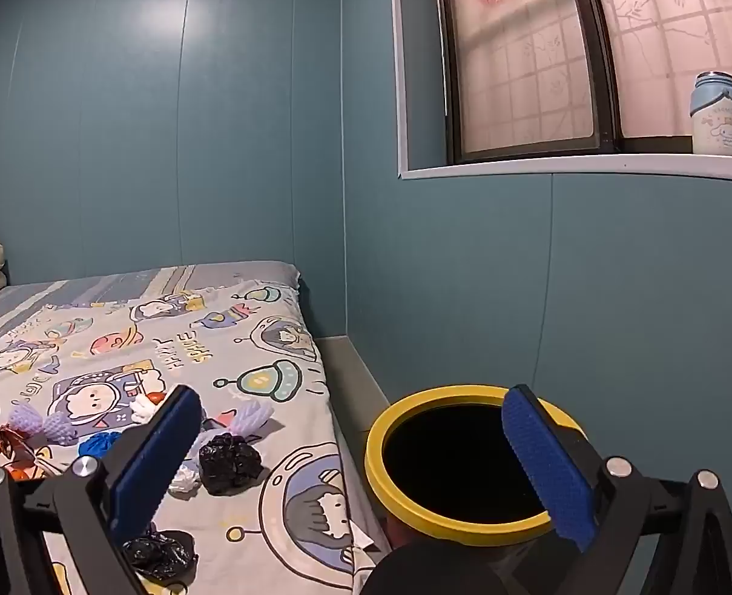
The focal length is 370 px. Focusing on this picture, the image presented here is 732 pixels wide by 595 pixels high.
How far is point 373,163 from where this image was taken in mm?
1382

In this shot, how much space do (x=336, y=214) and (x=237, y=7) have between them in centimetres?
131.2

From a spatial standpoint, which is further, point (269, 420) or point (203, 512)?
point (269, 420)

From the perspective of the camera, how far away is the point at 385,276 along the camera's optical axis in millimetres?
1370

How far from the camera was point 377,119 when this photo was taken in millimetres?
1283

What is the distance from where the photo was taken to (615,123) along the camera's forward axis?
51.7 centimetres

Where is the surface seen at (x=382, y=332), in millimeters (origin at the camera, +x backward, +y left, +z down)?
(-1467, -65, 137)

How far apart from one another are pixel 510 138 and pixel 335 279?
1315mm

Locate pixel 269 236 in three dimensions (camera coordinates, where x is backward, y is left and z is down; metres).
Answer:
(-1.855, 0.495, -0.312)

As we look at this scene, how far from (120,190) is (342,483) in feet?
6.101

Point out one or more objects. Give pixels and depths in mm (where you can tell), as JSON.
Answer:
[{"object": "bottle", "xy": [722, 114]}, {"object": "window", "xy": [626, 39]}, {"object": "bin", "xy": [414, 505], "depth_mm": 311}]

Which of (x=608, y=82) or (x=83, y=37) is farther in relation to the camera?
(x=83, y=37)

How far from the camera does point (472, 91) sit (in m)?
0.972

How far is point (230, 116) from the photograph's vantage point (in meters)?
1.632

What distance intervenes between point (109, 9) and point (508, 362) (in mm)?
2493

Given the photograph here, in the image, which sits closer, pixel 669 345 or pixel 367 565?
pixel 367 565

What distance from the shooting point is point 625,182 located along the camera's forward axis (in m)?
0.370

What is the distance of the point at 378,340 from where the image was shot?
1.517 metres
